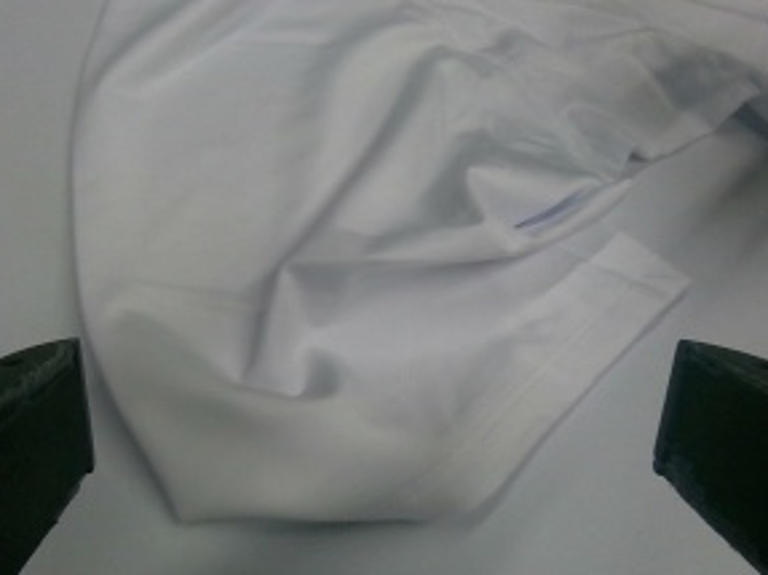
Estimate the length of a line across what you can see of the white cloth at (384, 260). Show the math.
Physical size ≈ 20.6 cm
Endpoints: (78, 260), (659, 260)
Size in the image = 659 − 78 = 581 px
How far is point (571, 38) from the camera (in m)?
0.280
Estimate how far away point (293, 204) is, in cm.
20.1
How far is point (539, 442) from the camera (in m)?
0.170
